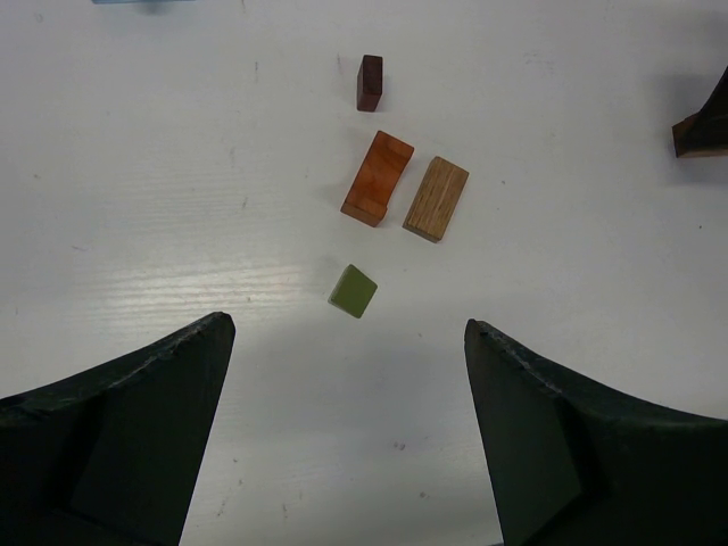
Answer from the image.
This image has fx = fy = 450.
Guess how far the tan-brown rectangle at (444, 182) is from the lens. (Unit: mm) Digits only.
340
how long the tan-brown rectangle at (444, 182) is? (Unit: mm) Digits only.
60
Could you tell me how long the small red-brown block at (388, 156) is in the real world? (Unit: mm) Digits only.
64
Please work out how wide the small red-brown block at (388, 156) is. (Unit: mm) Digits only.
29
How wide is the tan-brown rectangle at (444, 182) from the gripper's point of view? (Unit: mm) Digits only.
30
